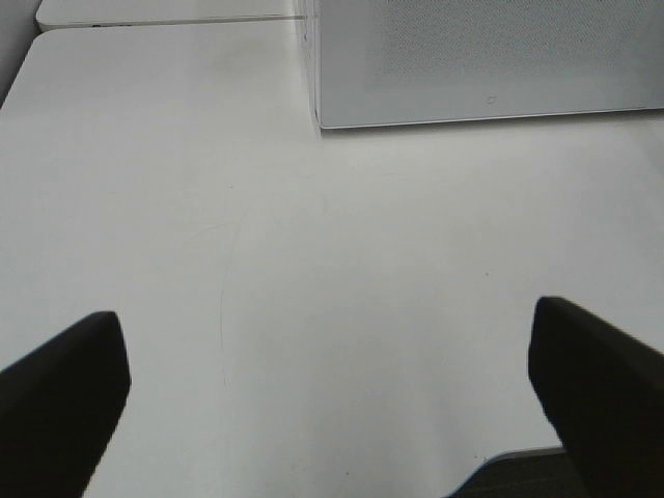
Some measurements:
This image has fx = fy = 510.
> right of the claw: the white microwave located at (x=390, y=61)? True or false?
True
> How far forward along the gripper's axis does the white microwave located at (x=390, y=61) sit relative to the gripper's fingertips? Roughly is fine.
39 cm
